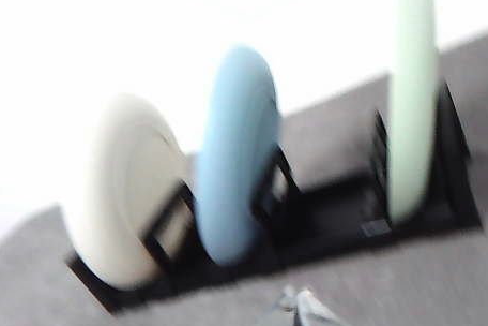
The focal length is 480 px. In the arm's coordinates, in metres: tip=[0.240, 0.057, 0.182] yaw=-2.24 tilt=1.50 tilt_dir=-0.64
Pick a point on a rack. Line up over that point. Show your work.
Rack: pixel (300, 227)
Spot straight below the gripper: below the picture
Gap right in the picture ~ -0.055 m
Gap up in the picture ~ 0.332 m
Picture right, in the arm's axes = (cos(yaw), sin(yaw)) = (cos(-2.24), sin(-2.24)) = (-0.620, -0.784)
Picture up, in the arm's axes = (-sin(yaw), cos(yaw)) = (0.784, -0.620)
Move = gap right * picture right + gap up * picture up = -0.055 * (-0.620, -0.784) + 0.332 * (0.784, -0.620) = (0.294, -0.163) m
Goal = tip + move = (0.240, 0.057) + (0.294, -0.163) = (0.534, -0.106) m
Distance to move = sqrt(0.294**2 + (-0.163)**2) = 0.336 m
Lined up before moving (within 0.02 m)? 0.336 >= 0.02, so no
